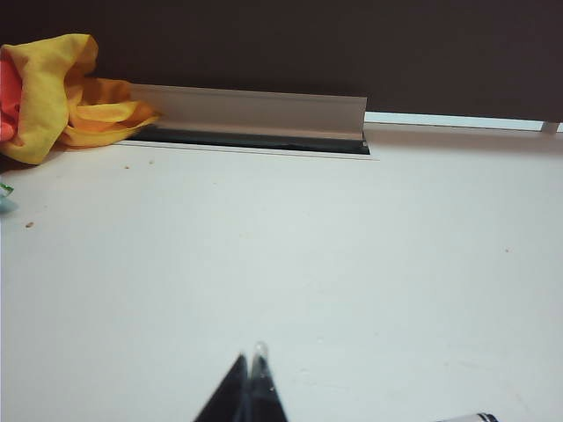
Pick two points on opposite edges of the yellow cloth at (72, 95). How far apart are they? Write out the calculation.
True size ~ 14.4 cm
Edges: (62, 35), (81, 146)
Apparent size = sqrt((81 - 62)**2 + (146 - 35)**2) = 113 px
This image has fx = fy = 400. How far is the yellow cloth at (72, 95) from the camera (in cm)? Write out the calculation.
Distance = focal length * true size / apparent size = 400 * 14.4 / 113 = 51.0 cm
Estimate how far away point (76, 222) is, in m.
0.39
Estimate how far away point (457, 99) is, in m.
0.65
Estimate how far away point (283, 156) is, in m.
0.55
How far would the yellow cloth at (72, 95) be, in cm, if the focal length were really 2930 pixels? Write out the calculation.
Distance = focal length * true size / apparent size = 2930 * 14.4 / 113 = 373.4 cm
